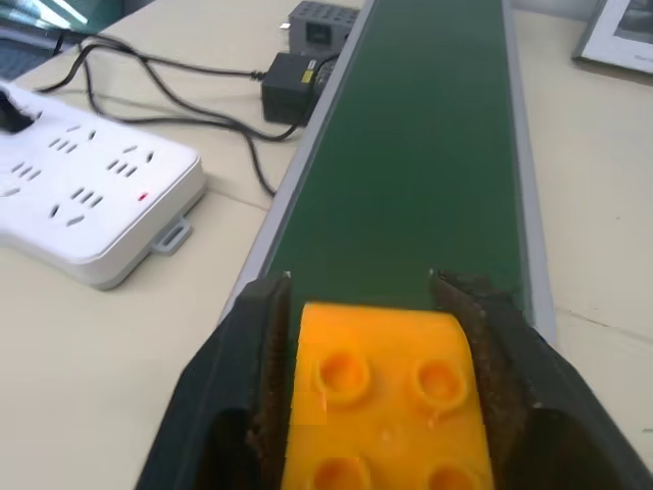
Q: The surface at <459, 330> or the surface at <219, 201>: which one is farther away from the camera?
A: The surface at <219, 201>
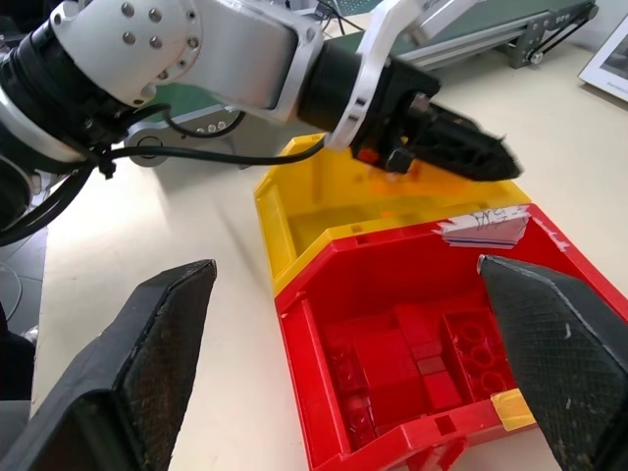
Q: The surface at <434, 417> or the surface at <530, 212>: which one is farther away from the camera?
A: The surface at <530, 212>
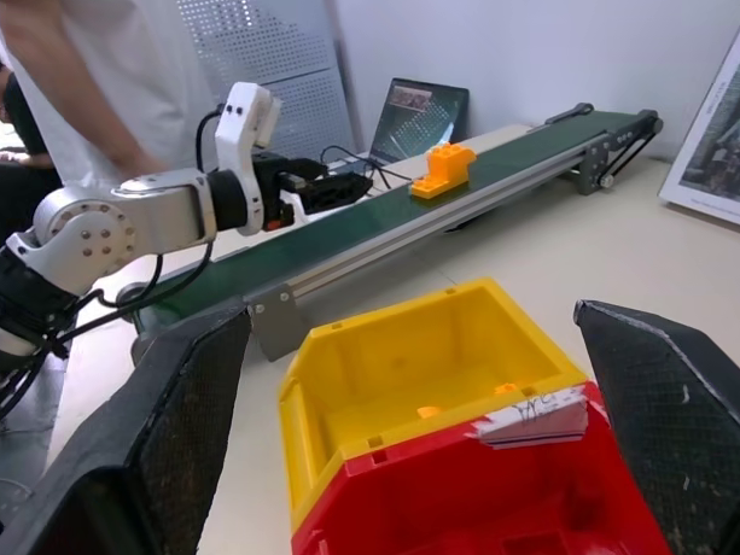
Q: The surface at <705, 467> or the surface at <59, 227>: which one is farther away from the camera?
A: The surface at <59, 227>
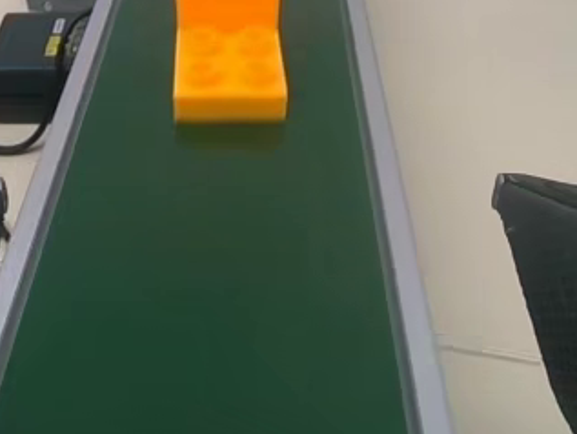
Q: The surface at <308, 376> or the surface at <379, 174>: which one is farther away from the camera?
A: The surface at <379, 174>
